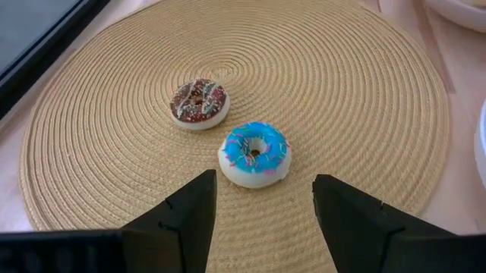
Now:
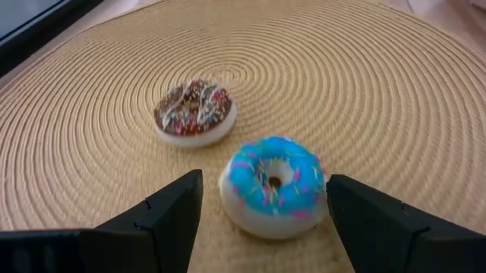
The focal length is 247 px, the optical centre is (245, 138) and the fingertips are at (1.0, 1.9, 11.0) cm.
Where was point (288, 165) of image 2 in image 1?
[263, 141]
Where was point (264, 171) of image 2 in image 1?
[248, 146]
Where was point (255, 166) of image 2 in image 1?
[241, 142]
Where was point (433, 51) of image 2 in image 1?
[386, 48]
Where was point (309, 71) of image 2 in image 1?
[287, 67]
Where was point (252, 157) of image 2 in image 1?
[239, 136]
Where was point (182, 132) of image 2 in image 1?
[191, 119]
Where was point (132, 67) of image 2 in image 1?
[146, 65]
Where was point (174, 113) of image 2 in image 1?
[185, 105]
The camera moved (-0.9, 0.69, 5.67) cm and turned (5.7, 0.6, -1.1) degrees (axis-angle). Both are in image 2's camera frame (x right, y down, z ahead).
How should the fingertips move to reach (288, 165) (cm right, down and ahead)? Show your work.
Match in image 1: (263, 141)
Lens distortion: small
With the camera's turn undone = (263, 141) rotated by (-5.7, -0.6, 1.1) degrees = (260, 166)
Parallax in x = 260 - 288 = -28 px
Pixels from centre = 260 - 245 = 15 px
Depth = (focal length * move right - pixels from centre * move ahead) / parallax = (247 * (-0.9) - 15 * 5.67) / (-28) = (-222.3 - 85.05) / (-28) = -307.35 / (-28) = 11.0 cm
Right of the camera = (x - centre x) * depth / focal length = (288 - 245) * 11.0 / 247 = 1.9 cm
Down from the camera = (y - centre y) * depth / focal length = (165 - 138) * 11.0 / 247 = 1.2 cm
Offset = (right, down, depth) - fingertips = (1.9, 1.2, 11.0) - (1.0, 1.9, 11.0) = (0.9, -0.7, 0.0) cm
Would the fingertips close on that exact spot? yes
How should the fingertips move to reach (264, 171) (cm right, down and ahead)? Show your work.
Match in image 1: (248, 146)
Lens distortion: small
With the camera's turn undone = (248, 146) rotated by (-5.7, -0.6, 1.1) degrees = (245, 171)
Parallax in x = 245 - 264 = -19 px
Pixels from centre = 245 - 245 = 0 px
Depth = (focal length * move right - pixels from centre * move ahead) / parallax = (247 * (-0.9) - 0 * 5.67) / (-19) = (-222.3 - 0) / (-19) = -222.3 / (-19) = 11.7 cm
Right of the camera = (x - centre x) * depth / focal length = (264 - 245) * 11.7 / 247 = 0.9 cm
Down from the camera = (y - centre y) * depth / focal length = (171 - 138) * 11.7 / 247 = 1.6 cm
Offset = (right, down, depth) - fingertips = (0.9, 1.6, 11.7) - (1.0, 1.9, 11.0) = (-0.1, -0.3, 0.7) cm
Would the fingertips close on that exact spot? maybe
